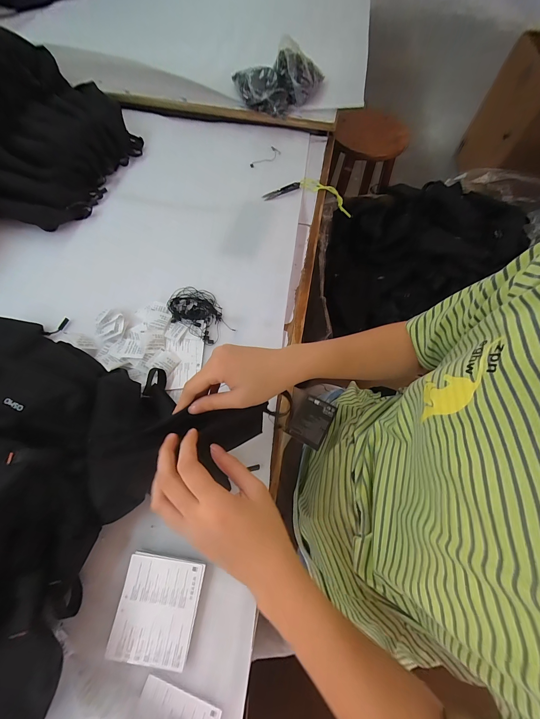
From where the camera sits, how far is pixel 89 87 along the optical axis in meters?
0.657

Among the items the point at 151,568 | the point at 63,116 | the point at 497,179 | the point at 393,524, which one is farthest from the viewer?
the point at 497,179

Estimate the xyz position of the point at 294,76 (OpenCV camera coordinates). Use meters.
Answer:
(0.057, -0.669, 0.665)

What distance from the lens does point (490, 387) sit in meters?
0.212

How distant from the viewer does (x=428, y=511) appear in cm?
24.0

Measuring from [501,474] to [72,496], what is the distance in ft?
1.383

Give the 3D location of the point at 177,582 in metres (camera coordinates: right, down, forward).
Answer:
(-0.113, 0.273, 0.344)

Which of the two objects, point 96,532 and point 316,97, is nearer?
point 96,532

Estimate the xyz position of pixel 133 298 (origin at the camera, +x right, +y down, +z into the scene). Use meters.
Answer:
(-0.286, -0.127, 0.588)

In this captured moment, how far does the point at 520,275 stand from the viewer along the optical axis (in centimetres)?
22.5

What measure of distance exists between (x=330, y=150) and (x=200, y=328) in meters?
0.639

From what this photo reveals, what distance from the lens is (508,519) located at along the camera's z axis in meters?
0.185

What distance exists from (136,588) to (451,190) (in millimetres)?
1229

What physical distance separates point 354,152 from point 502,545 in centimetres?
126.4

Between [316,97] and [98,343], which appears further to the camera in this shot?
[316,97]

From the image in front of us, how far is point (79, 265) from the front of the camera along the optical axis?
0.583 meters

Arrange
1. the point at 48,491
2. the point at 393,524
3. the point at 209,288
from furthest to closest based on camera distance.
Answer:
the point at 209,288 > the point at 48,491 > the point at 393,524

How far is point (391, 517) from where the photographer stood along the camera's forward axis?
0.279m

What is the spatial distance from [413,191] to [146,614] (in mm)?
1170

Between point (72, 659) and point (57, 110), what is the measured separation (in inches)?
37.55

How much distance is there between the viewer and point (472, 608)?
18.6 centimetres

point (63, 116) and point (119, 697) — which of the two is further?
point (63, 116)

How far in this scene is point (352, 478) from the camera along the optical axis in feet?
1.107
